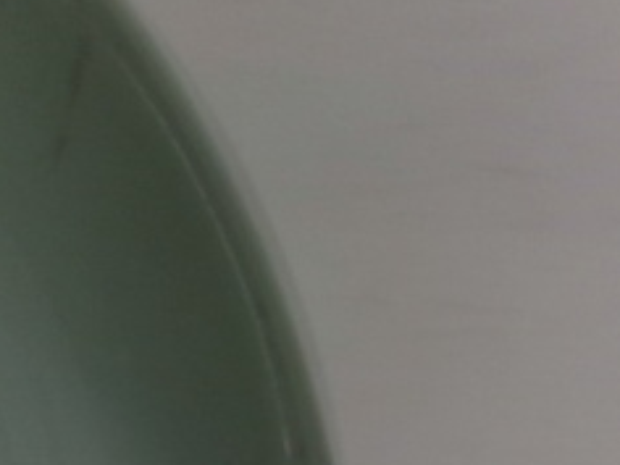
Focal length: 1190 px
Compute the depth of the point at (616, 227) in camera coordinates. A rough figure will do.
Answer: Roughly 25 cm from the viewpoint.
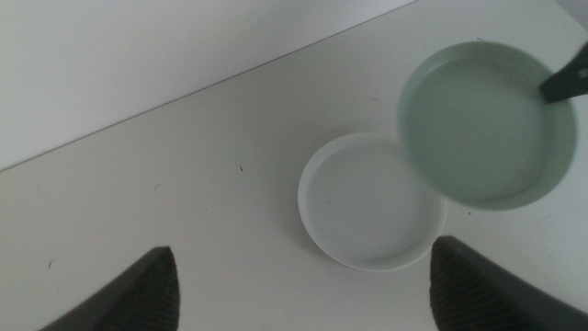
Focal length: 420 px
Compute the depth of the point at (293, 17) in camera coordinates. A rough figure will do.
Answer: Roughly 59 cm from the viewpoint.
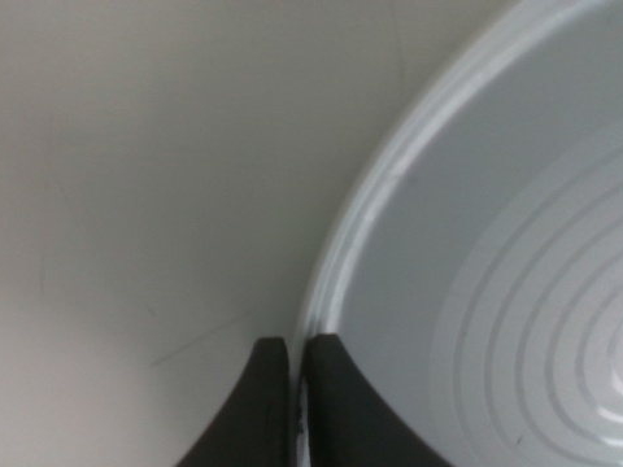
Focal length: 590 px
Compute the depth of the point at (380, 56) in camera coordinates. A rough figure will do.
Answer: Roughly 10 cm from the viewpoint.
